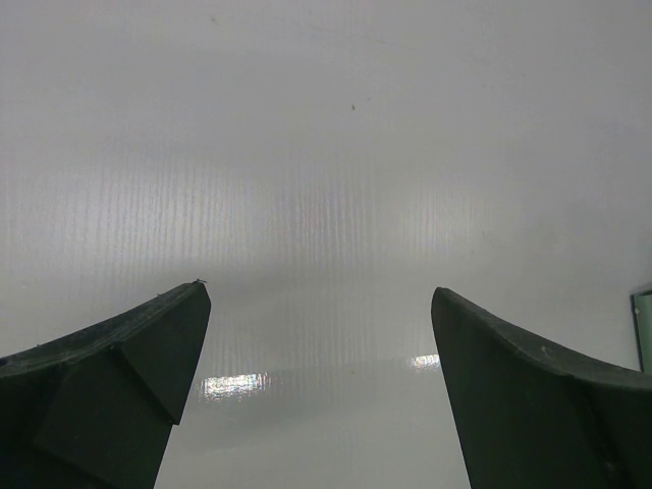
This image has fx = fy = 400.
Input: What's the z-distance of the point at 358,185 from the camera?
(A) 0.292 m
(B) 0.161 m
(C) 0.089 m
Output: A
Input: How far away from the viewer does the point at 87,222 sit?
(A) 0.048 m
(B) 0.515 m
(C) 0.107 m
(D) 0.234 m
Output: D
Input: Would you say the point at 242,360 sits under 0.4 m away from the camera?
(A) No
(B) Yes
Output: B
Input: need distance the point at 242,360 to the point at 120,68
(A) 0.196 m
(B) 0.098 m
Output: A
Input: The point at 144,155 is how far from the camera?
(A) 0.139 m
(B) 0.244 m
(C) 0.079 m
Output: B
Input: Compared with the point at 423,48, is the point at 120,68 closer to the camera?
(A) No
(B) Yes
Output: B
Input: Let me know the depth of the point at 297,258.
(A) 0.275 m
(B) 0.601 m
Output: A
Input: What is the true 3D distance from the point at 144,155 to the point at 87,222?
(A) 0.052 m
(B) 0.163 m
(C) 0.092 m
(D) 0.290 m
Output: A
